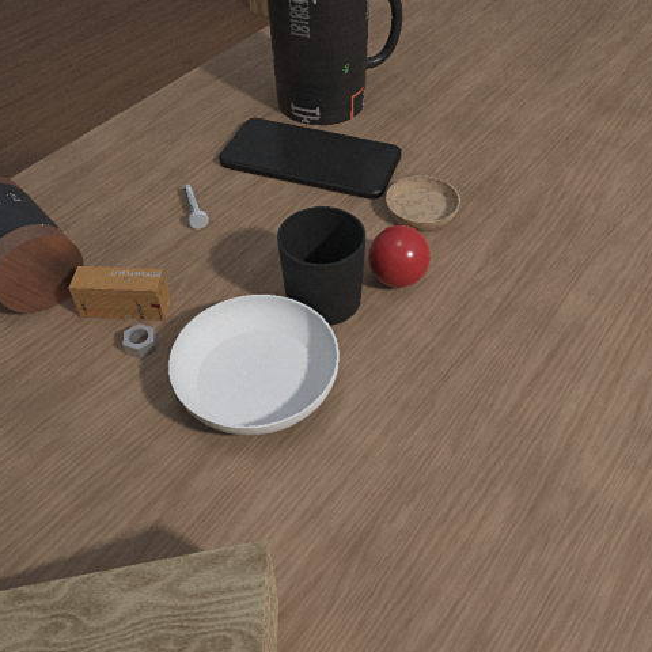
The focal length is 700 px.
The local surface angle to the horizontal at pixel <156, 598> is 21°.
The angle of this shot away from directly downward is 41°.
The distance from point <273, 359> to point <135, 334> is 94 millimeters.
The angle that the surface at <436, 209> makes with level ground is 0°.
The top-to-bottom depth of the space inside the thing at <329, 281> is 56 millimeters.
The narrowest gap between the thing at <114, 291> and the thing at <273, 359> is 35 millimeters.
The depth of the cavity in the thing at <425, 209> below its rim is 10 millimeters.
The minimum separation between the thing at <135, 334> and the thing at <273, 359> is 25 millimeters.
